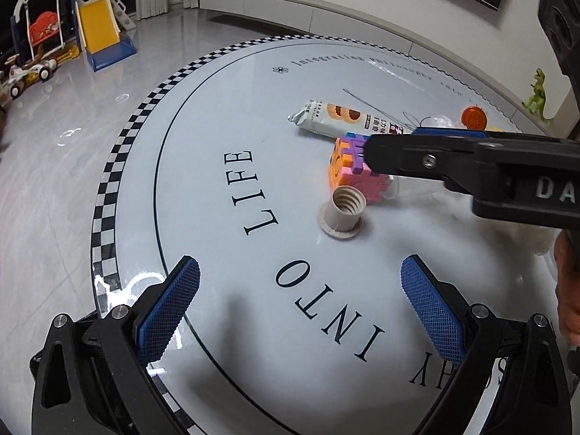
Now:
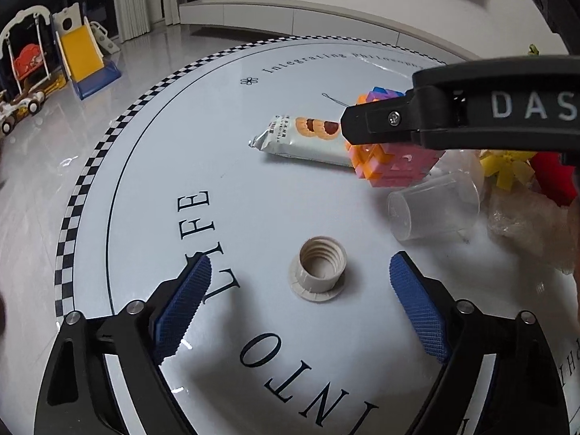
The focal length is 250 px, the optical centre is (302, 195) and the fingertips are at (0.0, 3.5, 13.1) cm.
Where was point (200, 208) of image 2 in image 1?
[244, 163]
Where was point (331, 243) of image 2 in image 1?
[353, 191]
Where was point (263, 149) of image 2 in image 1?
[299, 124]
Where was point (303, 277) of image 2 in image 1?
[329, 218]
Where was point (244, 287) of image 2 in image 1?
[281, 224]
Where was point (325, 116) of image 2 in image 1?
[349, 106]
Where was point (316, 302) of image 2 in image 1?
[338, 239]
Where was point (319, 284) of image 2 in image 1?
[344, 221]
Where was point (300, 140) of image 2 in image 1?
[330, 121]
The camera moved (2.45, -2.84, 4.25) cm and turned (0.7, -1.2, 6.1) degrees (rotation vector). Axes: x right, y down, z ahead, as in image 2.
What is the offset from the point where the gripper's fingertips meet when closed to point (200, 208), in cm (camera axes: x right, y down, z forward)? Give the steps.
Same point in image 1: (244, 163)
Lens distortion: too large to triangulate
Estimated depth: about 16.4 cm
Right of the camera: about -7.1 cm
Down from the camera: about 0.9 cm
Offset = (right, down, depth) - fingertips = (-7.1, 0.9, 16.4) - (0.0, 3.5, 13.1) = (-7.1, -2.6, 3.3) cm
If I closed now, would that point be between the fingertips? no
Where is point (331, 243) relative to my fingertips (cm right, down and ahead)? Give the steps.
Same point in image 1: (353, 191)
Lens distortion: small
With the camera's turn undone = (353, 191) rotated by (-0.7, 1.2, -6.1) degrees = (358, 188)
Disparity in y = 188 - 243 = -55 px
Pixels from centre = 188 - 195 = -7 px
Depth = (focal length * move down - pixels from centre * move ahead) / disparity = (250 * (-2.84) - (-7) * 4.25) / (-55) = (-710 - (-29.75)) / (-55) = -680.25 / (-55) = 12.4 cm
Right of the camera = (x - centre x) * depth / focal length = (331 - 302) * 12.4 / 250 = 1.4 cm
Down from the camera = (y - centre y) * depth / focal length = (243 - 195) * 12.4 / 250 = 2.4 cm
Offset = (right, down, depth) - fingertips = (1.4, 2.4, 12.4) - (0.0, 3.5, 13.1) = (1.4, -1.1, -0.7) cm
If I closed now, would that point be between the fingertips? maybe
